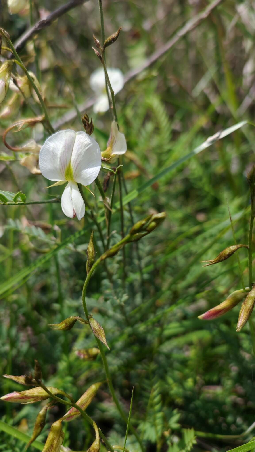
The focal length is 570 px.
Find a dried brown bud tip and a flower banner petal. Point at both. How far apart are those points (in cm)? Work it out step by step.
Dried brown bud tip: at (225, 254), depth ~ 14.1 cm
Flower banner petal: at (56, 154), depth ~ 14.7 cm
Difference in the image plane ~ 4.9 cm
Depth difference = 14.7 - 14.1 = 0.6 cm
Distance = sqrt(difference in the image plane**2 + depth difference**2) = sqrt(4.9**2 + 0.6**2) = 4.9 cm
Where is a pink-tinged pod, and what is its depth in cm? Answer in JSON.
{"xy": [224, 305], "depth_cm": 14.5}
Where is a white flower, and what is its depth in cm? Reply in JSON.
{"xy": [70, 166], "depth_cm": 14.9}
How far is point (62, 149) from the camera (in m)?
0.147
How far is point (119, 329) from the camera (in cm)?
20.0
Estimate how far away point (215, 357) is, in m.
0.216
